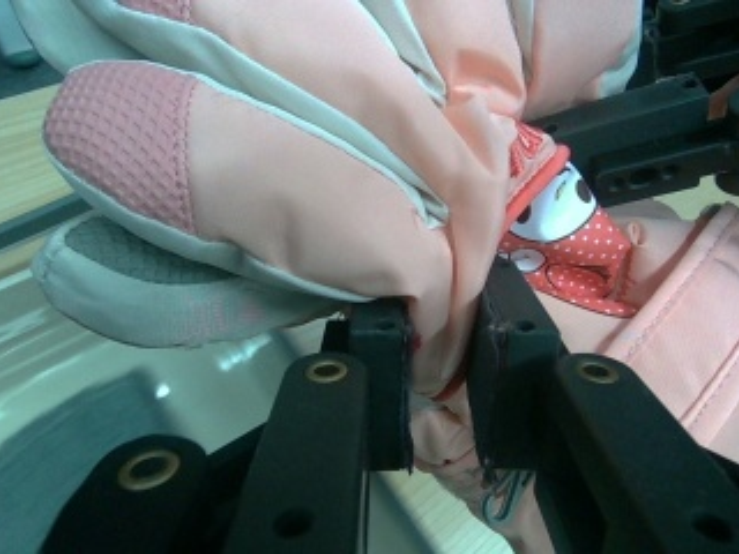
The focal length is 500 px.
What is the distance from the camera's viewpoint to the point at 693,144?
87 millimetres

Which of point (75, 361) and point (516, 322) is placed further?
point (75, 361)

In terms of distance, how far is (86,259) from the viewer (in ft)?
0.244

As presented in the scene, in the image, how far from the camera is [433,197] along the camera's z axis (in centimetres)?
8.1

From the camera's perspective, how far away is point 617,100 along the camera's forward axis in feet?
0.297

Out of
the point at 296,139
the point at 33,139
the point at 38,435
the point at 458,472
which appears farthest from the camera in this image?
the point at 33,139

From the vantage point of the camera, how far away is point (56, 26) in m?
0.071

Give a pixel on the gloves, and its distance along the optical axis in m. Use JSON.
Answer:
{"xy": [336, 174], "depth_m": 0.072}

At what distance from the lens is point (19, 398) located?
0.265m

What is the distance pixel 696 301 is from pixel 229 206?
0.082 m

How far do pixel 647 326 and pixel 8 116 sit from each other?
414mm

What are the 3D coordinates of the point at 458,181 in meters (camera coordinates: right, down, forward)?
(0.014, -0.015, 0.079)

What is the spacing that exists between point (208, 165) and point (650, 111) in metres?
0.074

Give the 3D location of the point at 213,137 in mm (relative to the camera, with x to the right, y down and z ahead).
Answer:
(-21, -18, 67)

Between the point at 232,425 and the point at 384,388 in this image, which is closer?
the point at 384,388

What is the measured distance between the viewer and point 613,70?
10.2cm

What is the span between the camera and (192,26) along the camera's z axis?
2.58 inches

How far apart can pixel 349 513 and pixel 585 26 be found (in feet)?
0.301
